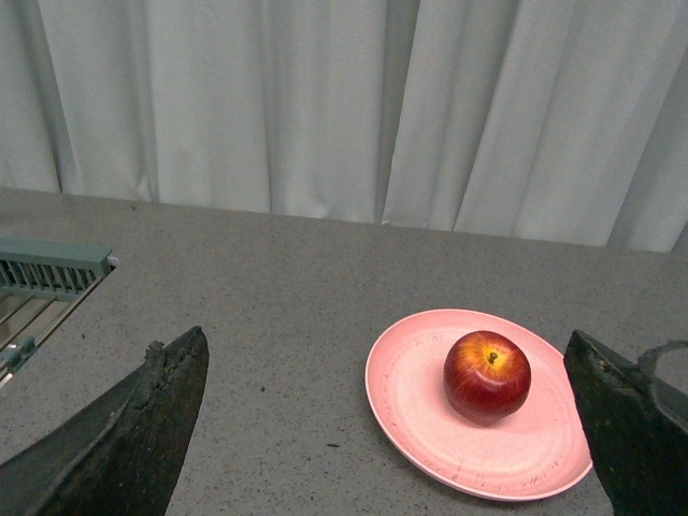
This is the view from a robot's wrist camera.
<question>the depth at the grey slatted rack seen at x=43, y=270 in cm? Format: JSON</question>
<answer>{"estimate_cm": 64.2}</answer>
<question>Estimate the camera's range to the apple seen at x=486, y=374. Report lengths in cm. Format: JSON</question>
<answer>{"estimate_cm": 38.4}</answer>
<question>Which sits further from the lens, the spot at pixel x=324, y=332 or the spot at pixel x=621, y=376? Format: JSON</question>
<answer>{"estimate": "spot at pixel x=324, y=332"}</answer>
